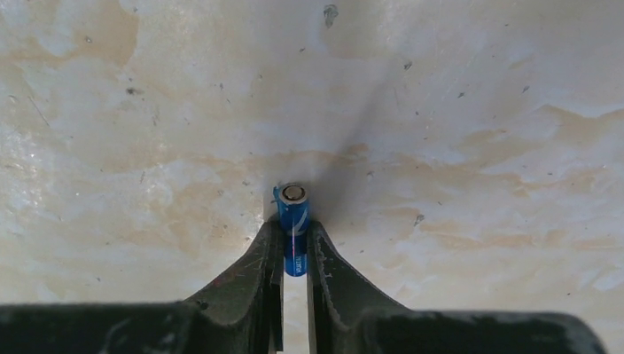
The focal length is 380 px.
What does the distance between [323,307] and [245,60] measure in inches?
2.68

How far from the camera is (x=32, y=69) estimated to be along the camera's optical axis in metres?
0.104

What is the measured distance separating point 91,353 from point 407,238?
136 millimetres

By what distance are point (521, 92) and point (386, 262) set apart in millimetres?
86

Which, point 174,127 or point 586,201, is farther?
point 586,201

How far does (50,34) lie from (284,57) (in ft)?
0.203

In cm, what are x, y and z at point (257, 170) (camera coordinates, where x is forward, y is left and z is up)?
(13.0, 1.9, 0.2)

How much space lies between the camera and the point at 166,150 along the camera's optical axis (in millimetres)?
124

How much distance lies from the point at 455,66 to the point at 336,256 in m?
0.061

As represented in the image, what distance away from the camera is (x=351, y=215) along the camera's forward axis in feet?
0.476

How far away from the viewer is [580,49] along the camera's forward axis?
0.337 feet

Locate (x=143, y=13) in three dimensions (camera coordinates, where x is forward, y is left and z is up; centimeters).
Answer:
(9.5, 4.3, 4.1)

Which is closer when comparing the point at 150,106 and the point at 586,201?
the point at 150,106

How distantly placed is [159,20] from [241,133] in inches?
1.54

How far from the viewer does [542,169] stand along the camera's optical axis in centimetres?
13.1

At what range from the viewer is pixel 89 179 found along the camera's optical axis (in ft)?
0.433

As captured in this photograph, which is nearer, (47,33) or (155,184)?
(47,33)

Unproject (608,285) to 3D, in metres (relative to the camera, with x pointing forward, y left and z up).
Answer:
(0.179, -0.138, -0.050)

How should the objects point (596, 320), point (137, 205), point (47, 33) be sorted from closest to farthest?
point (47, 33) → point (137, 205) → point (596, 320)

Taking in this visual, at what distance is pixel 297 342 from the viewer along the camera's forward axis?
8.50 inches

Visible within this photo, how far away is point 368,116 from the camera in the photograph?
0.116 metres

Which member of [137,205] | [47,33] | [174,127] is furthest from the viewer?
[137,205]

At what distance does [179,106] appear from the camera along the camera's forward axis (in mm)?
113
